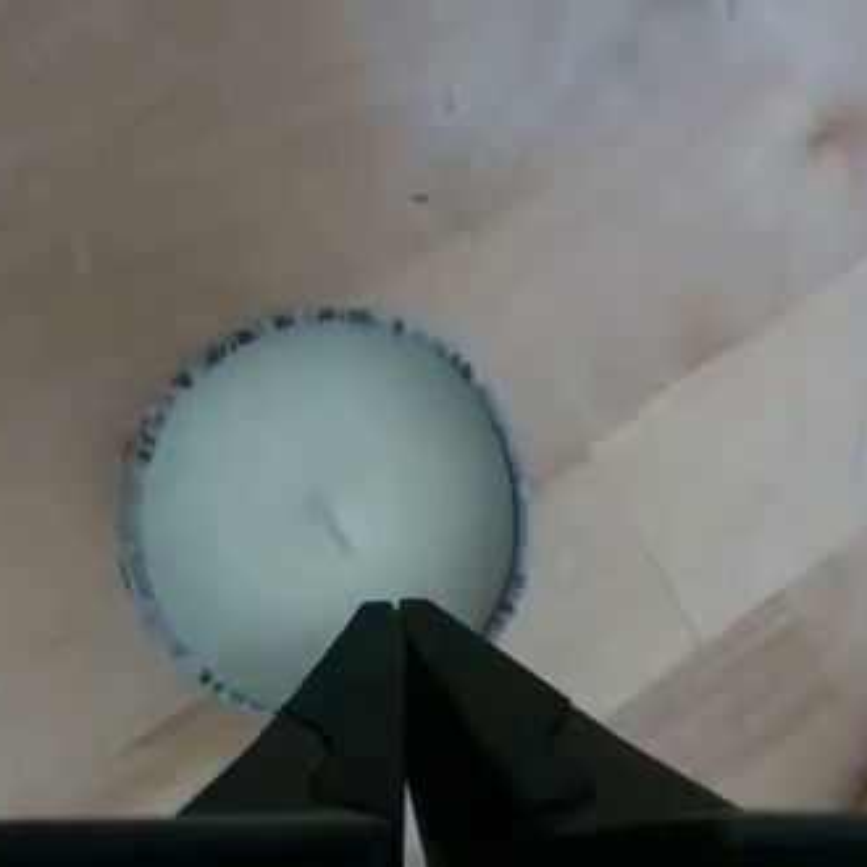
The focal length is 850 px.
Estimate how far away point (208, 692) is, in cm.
14.6
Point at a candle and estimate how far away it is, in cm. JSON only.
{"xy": [321, 500], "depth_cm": 14.1}
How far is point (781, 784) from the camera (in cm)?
16.8
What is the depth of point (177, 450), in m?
0.141
